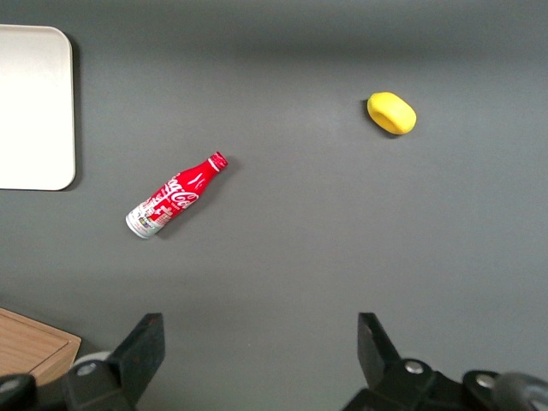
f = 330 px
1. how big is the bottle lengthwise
From one end to the other, the bottle is roughly 0.194 meters.
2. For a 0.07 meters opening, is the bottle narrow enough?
Yes
